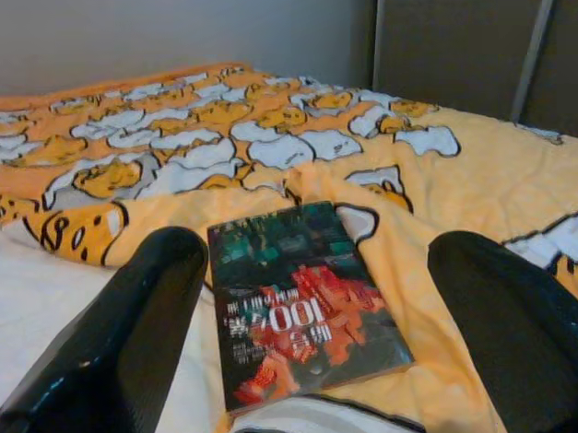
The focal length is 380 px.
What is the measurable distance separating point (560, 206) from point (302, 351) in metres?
0.370

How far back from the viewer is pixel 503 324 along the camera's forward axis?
0.237 ft

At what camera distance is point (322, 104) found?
2.763 feet

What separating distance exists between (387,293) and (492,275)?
24.1 cm

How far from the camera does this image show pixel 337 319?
29.6 centimetres

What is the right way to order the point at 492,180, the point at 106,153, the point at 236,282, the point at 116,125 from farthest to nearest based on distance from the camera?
1. the point at 116,125
2. the point at 106,153
3. the point at 492,180
4. the point at 236,282

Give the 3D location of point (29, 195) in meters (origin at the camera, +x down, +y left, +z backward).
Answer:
(-0.031, 0.383, -0.553)

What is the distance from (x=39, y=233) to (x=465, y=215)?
1.629ft

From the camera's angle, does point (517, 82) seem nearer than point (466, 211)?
No

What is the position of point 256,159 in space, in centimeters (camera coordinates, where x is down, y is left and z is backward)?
(-9.3, 5.3, -61.8)

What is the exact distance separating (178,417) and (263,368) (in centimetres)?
7.0

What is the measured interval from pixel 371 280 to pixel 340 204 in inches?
3.95

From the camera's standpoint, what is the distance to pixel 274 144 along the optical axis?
66.5 cm

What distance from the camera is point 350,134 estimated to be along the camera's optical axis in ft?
2.218

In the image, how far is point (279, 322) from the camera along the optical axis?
0.301 meters

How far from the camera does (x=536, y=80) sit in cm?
115.7

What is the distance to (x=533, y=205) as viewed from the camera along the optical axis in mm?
442

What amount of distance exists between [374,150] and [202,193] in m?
0.289

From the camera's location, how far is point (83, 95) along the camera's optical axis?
1034mm

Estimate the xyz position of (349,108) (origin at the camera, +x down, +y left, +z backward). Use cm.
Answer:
(-23.2, -13.1, -79.9)

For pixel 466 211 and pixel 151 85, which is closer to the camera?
pixel 466 211

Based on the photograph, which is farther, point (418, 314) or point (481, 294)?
point (418, 314)

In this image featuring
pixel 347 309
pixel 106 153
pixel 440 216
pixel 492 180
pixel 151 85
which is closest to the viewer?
pixel 347 309
